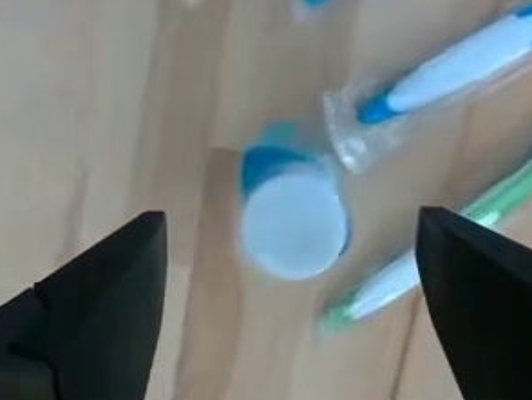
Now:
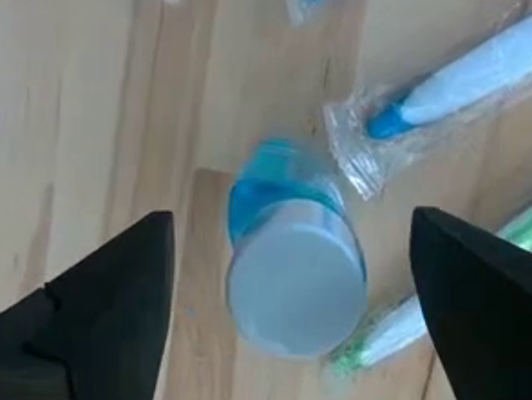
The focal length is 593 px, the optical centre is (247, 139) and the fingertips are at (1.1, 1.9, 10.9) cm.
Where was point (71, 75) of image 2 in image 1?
[104, 67]
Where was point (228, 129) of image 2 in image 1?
[240, 114]
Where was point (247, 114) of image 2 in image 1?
[256, 101]
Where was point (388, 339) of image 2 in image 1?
[373, 295]
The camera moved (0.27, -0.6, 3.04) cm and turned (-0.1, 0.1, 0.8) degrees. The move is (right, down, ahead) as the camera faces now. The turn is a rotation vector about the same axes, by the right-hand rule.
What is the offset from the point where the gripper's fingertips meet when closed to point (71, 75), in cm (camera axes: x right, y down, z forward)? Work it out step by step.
In image 1: (104, 67)
Lens distortion: small
Without the rotation = (104, 67) rotated by (0.1, -0.1, -0.8) degrees = (102, 68)
Parallax in x = 102 − 71 = 31 px
Pixels from centre = 102 − 247 = -145 px
Depth = (focal length × move right − pixels from centre × move ahead) / parallax = (593 × 0.27 − (-145) × 3.04) / 31 = (160.11 − (-440.8)) / 31 = 600.91 / 31 = 19.4 cm
Right of the camera = (x − centre x) × depth / focal length = (71 − 247) × 19.4 / 593 = -5.8 cm
Down from the camera = (y − centre y) × depth / focal length = (75 − 139) × 19.4 / 593 = -2.1 cm
Offset = (right, down, depth) − fingertips = (-5.8, -2.1, 19.4) − (1.1, 1.9, 10.9) = (-6.9, -4.0, 8.5) cm
Between the fingers? no
